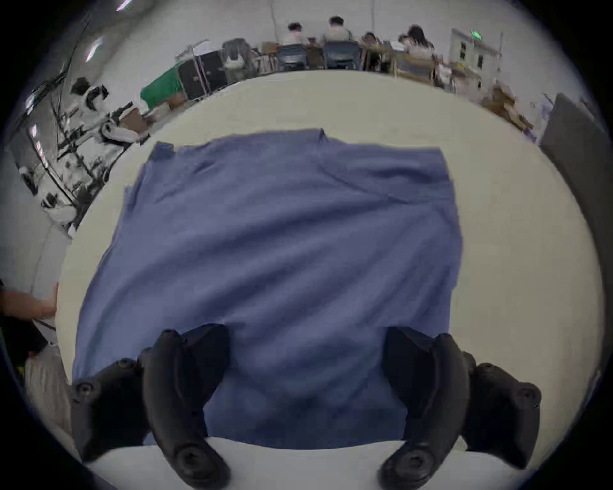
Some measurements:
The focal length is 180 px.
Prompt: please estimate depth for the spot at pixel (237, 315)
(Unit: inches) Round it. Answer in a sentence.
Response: Relative to the camera, the spot at pixel (237, 315) sits at a depth of 5 inches.

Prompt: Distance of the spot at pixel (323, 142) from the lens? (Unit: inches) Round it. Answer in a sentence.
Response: The spot at pixel (323, 142) appears at a camera distance of 9 inches.

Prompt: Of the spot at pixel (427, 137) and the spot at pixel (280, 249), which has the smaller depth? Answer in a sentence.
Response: From the camera's viewpoint, the closer of the spot at pixel (427, 137) and the spot at pixel (280, 249) is the spot at pixel (280, 249).

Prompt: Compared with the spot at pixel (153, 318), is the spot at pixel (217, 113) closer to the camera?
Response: No

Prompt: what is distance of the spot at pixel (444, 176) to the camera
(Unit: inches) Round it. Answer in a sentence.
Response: The spot at pixel (444, 176) appears at a camera distance of 6 inches.

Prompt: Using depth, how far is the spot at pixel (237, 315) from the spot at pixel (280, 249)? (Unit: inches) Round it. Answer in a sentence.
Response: The segment joining the spot at pixel (237, 315) and the spot at pixel (280, 249) has a length of 3 inches.

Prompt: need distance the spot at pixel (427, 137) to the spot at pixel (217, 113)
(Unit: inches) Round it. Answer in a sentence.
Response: The straight-line distance between the spot at pixel (427, 137) and the spot at pixel (217, 113) is 19 inches.

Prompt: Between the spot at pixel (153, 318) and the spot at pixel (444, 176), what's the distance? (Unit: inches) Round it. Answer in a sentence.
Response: From the spot at pixel (153, 318) to the spot at pixel (444, 176) it is 14 inches.

